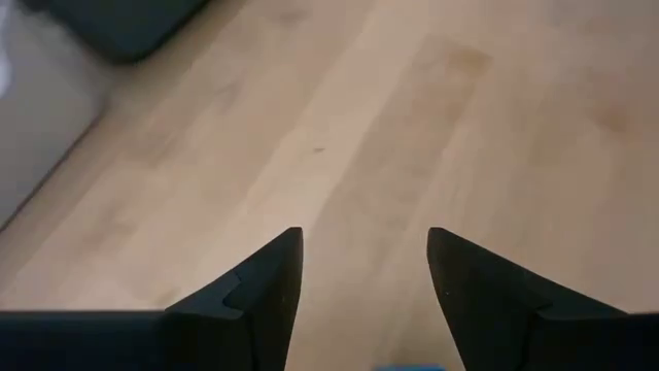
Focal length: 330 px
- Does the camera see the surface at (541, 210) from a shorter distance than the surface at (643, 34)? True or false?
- true
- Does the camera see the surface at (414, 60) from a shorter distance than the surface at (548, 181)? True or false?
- false
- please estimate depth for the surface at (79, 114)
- about 0.220 m
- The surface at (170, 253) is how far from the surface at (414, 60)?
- about 0.209 m
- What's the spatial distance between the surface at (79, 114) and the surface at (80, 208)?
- about 0.063 m
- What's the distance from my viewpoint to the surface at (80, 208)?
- about 0.212 m
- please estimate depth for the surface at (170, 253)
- about 0.199 m
